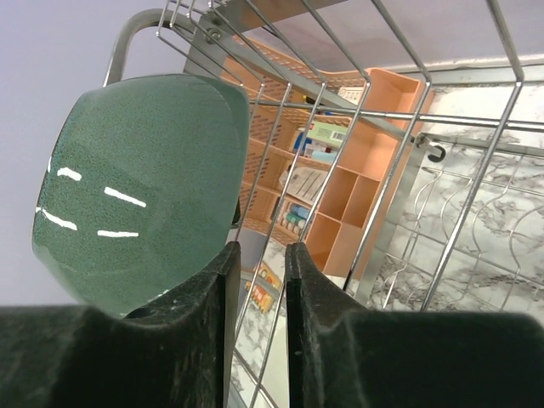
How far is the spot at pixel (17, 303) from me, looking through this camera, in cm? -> Approx. 60.8cm
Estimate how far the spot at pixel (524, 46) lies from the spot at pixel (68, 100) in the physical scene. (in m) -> Approx. 0.667m
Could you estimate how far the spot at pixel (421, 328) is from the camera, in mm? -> Approx. 34mm
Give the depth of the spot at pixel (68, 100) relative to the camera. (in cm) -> Approx. 56.9cm
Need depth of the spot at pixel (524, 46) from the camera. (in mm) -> Approx. 379mm
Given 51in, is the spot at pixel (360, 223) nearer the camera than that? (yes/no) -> Yes
